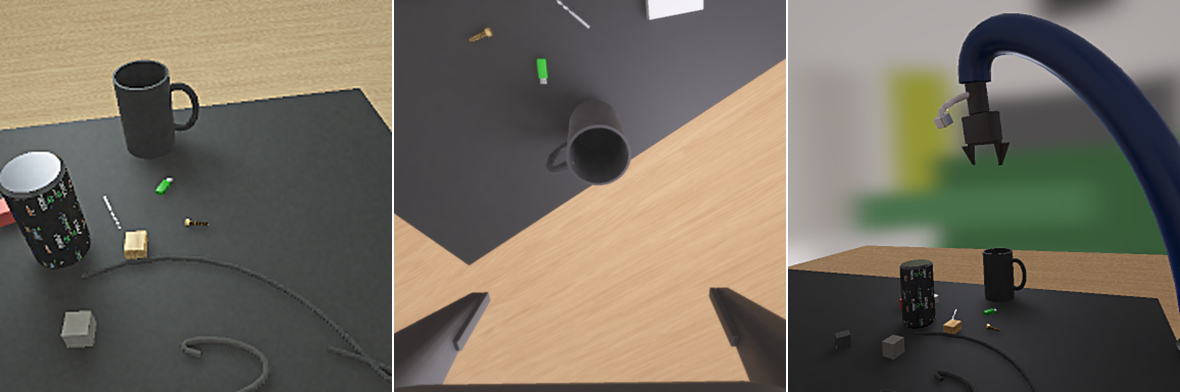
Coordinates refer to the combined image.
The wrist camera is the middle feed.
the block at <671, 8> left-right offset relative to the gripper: 7 centimeters right
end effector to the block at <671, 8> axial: 29 centimeters
